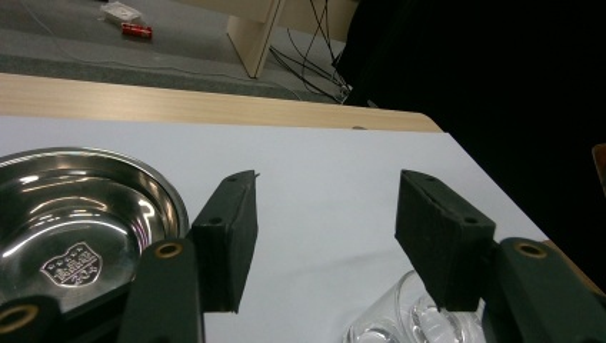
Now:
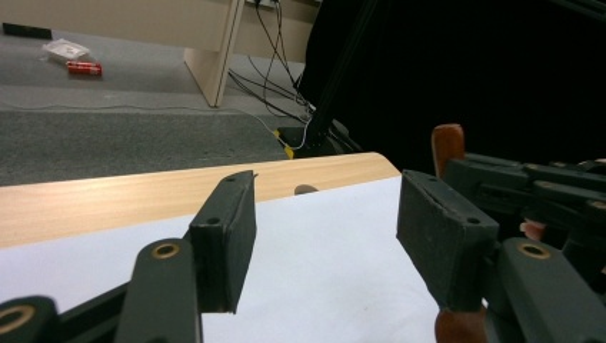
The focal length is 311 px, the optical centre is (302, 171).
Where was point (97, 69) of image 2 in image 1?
[148, 32]
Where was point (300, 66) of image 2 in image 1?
[341, 45]
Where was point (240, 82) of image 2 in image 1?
[280, 58]
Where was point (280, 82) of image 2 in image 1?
[319, 62]
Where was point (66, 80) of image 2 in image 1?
[120, 40]
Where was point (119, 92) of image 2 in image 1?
[167, 55]
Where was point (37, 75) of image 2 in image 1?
[96, 32]
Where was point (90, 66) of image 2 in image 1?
[142, 29]
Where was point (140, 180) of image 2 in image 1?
[221, 98]
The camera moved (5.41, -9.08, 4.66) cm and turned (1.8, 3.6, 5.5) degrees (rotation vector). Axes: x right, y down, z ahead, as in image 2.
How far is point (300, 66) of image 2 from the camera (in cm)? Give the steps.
Same point in image 1: (341, 45)
Lens distortion: small
Without the rotation = (341, 45) rotated by (-1.8, -3.6, -5.5) degrees = (309, 55)
Disparity in y = 55 - 66 = -11 px
Pixels from centre = 55 - 171 = -116 px
Depth = (focal length * move down - pixels from centre * move ahead) / disparity = (311 * (-9.08) - (-116) * 4.66) / (-11) = (-2823.88 - (-540.56)) / (-11) = -2283.32 / (-11) = 207.6 cm
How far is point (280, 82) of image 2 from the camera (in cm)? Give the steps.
Same point in image 1: (319, 62)
Lens distortion: small
Without the rotation = (319, 62) rotated by (-1.8, -3.6, -5.5) degrees = (289, 73)
Disparity in x = 289 - 280 = 9 px, too small to triangulate
Estimated depth ~ 233.4 cm
